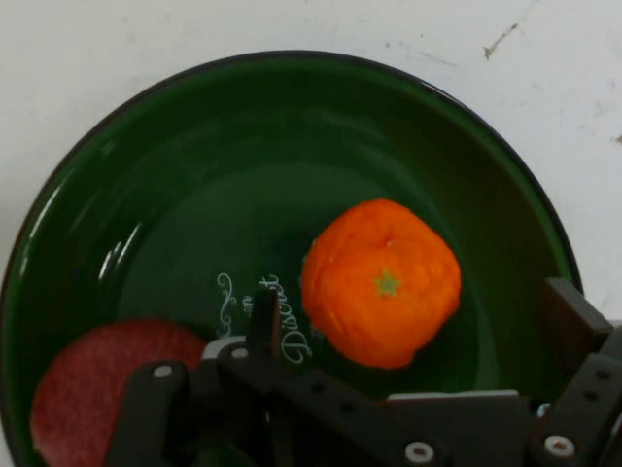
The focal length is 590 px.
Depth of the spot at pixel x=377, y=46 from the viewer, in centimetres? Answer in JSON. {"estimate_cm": 27.2}
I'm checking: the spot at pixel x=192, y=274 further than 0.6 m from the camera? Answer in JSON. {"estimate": false}
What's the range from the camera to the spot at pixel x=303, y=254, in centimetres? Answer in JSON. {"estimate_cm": 25.5}
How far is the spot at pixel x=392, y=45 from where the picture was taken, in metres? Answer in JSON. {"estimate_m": 0.271}
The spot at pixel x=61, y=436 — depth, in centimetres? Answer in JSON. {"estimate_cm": 19.2}
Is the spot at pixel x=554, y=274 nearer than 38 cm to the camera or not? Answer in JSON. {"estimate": true}
